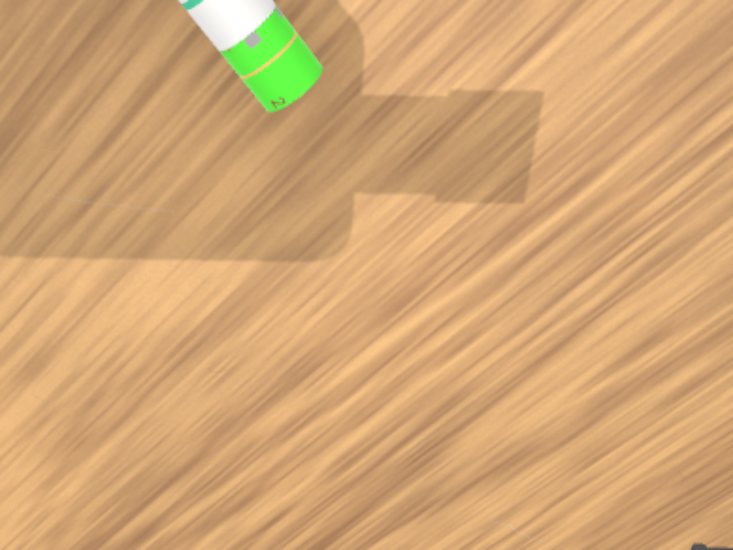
<question>What distance separates the point at (536, 483) from the camera? Round it.</question>
<answer>0.24 meters</answer>
<question>The point at (545, 21) is how far from the point at (536, 483)? Round it.</question>
<answer>0.13 meters</answer>
<question>What's nearer the camera in this picture, the point at (564, 93) or the point at (656, 426)?</question>
<answer>the point at (564, 93)</answer>
<question>How much farther into the scene does the point at (451, 419) lie than the point at (48, 113)? Round it.</question>
<answer>0.05 meters</answer>
<question>how about the point at (545, 21), is it farther than 0.2 meters from the camera
(Y/N)</question>
<answer>N</answer>
<question>the depth at the point at (726, 213)? Round it.</question>
<answer>0.20 meters</answer>
<question>What is the true 3D distance from the point at (726, 213) to the point at (564, 93)? Round it.</question>
<answer>0.05 meters</answer>
